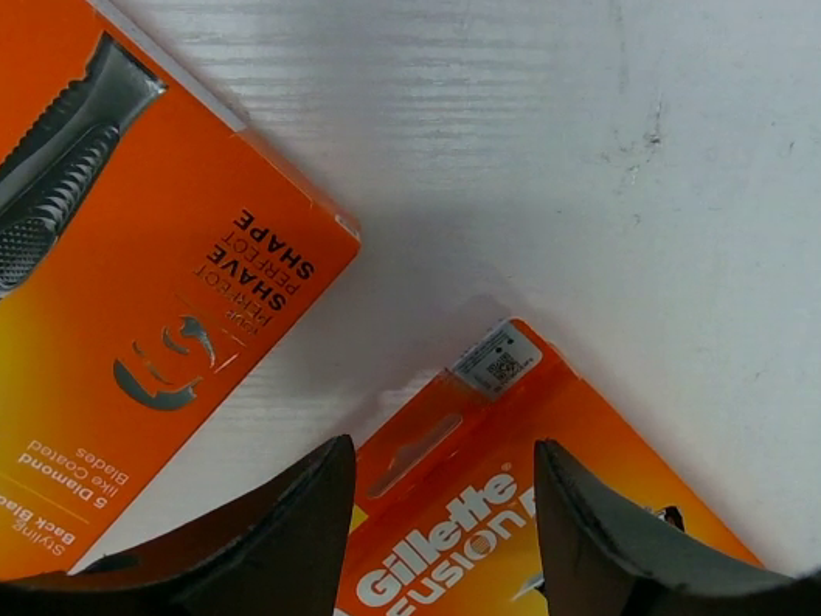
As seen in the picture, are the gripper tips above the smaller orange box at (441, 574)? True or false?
True.

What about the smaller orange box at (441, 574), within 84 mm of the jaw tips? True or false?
True.

